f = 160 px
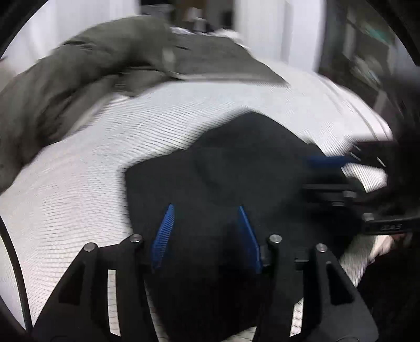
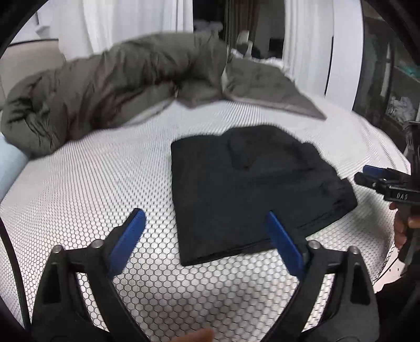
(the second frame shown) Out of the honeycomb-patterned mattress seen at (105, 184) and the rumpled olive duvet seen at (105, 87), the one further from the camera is the rumpled olive duvet.
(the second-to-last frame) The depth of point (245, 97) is 43.6 cm.
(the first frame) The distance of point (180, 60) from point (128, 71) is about 22.9 cm.
